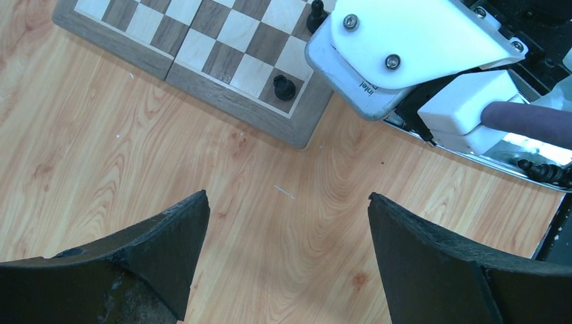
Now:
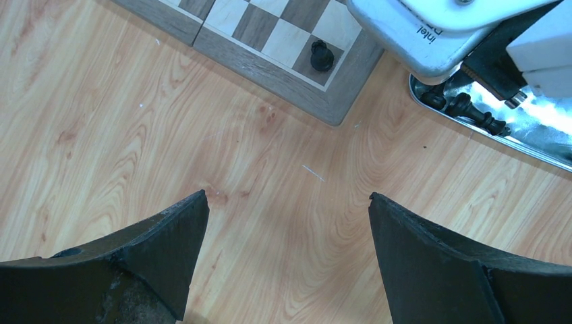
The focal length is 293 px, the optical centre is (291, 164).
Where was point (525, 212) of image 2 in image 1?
[472, 216]
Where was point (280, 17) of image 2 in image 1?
[245, 52]
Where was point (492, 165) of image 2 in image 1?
[441, 176]
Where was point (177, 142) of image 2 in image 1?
[155, 169]
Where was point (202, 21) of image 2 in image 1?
[173, 58]
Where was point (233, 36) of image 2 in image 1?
[203, 70]
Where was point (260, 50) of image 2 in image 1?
[228, 82]
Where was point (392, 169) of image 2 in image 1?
[355, 185]
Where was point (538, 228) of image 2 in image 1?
[484, 229]
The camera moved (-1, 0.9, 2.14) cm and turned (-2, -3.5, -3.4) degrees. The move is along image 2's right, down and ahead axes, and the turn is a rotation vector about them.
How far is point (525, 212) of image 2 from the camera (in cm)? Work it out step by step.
Same point in image 1: (472, 216)
Lens distortion: small
With the camera's turn undone = (472, 216) rotated by (2, 3.5, 3.4) degrees = (493, 219)
Disparity in x = 493 - 525 = -32 px
Pixels from centre = 493 - 291 = 202 px
Depth = (focal length · move right - pixels from centre · move ahead) / disparity = (293 · (-1) - 202 · 2.14) / (-32) = (-293 - 432.28) / (-32) = -725.28 / (-32) = 22.7 cm
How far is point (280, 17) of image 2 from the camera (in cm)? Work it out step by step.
Same point in image 1: (245, 52)
Lens distortion: small
With the camera's turn undone = (245, 52) rotated by (2, 3.5, 3.4) degrees = (270, 39)
Disparity in y = 39 - 17 = 22 px
Pixels from centre = 39 - 164 = -125 px
Depth = (focal length · move down - pixels from centre · move ahead) / disparity = (293 · 0.9 - (-125) · 2.14) / 22 = (263.7 - (-267.5)) / 22 = 531.2 / 22 = 24.1 cm
